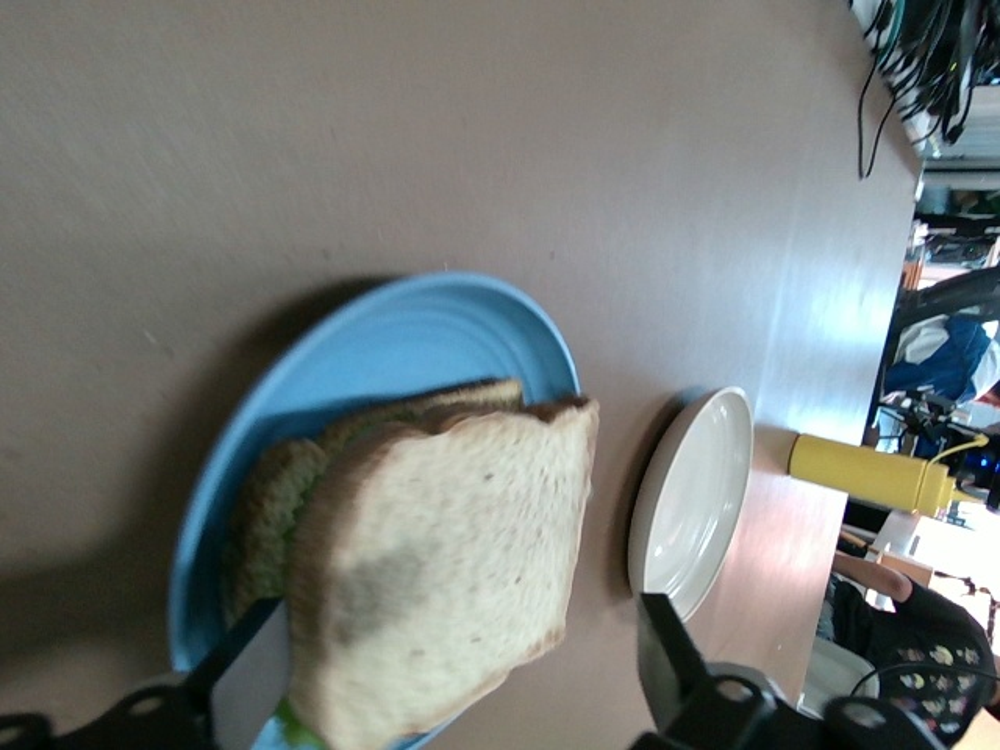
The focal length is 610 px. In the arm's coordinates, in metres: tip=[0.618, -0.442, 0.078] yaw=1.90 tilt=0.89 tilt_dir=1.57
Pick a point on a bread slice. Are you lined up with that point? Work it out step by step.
Bread slice: at (435, 547)
Where the gripper would land, going straight down: (414, 578)
Offset right in the image ~ 0.009 m
Offset up in the image ~ 0.007 m
Image right, in the arm's axes = (cos(yaw), sin(yaw)) = (cos(1.90), sin(1.90)) = (-0.323, 0.946)
Image up, in the arm's axes = (-sin(yaw), cos(yaw)) = (-0.946, -0.323)
Move = offset right * image right + offset up * image up = 0.009 * (-0.323, 0.946) + 0.007 * (-0.946, -0.323) = (-0.010, 0.006) m
Target = tip + move = (0.618, -0.442) + (-0.010, 0.006) = (0.608, -0.436) m
Length of the move = sqrt((-0.010)**2 + 0.006**2) = 0.012 m
Lined up (within 0.02 m)? 0.012 < 0.02, so yes
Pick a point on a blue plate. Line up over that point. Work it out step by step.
Blue plate: at (428, 332)
Where the gripper would land, going straight down: (414, 578)
Offset right in the image ~ 0.062 m
Offset up in the image ~ 0.053 m
Image right, in the arm's axes = (cos(yaw), sin(yaw)) = (cos(1.90), sin(1.90)) = (-0.323, 0.946)
Image up, in the arm's axes = (-sin(yaw), cos(yaw)) = (-0.946, -0.323)
Move = offset right * image right + offset up * image up = 0.062 * (-0.323, 0.946) + 0.053 * (-0.946, -0.323) = (-0.070, 0.042) m
Target = tip + move = (0.618, -0.442) + (-0.070, 0.042) = (0.548, -0.400) m
Length of the move = sqrt((-0.070)**2 + 0.042**2) = 0.082 m
Lined up to begin with (within 0.02 m)? 0.082 >= 0.02, so no
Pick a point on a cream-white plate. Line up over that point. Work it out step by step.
Cream-white plate: at (689, 500)
Where the gripper would land, going straight down: (414, 578)
Offset right in the image ~ 0.347 m
Offset up in the image ~ -0.157 m (measured parallel to the ground, though from here the point appears above the landing spot)
Image right, in the arm's axes = (cos(yaw), sin(yaw)) = (cos(1.90), sin(1.90)) = (-0.323, 0.946)
Image up, in the arm's axes = (-sin(yaw), cos(yaw)) = (-0.946, -0.323)
Move = offset right * image right + offset up * image up = 0.347 * (-0.323, 0.946) + (-0.157) * (-0.946, -0.323) = (0.036, 0.379) m
Target = tip + move = (0.618, -0.442) + (0.036, 0.379) = (0.654, -0.063) m
Length of the move = sqrt(0.036**2 + 0.379**2) = 0.381 m
Lined up to begin with (within 0.02 m)? 0.381 >= 0.02, so no
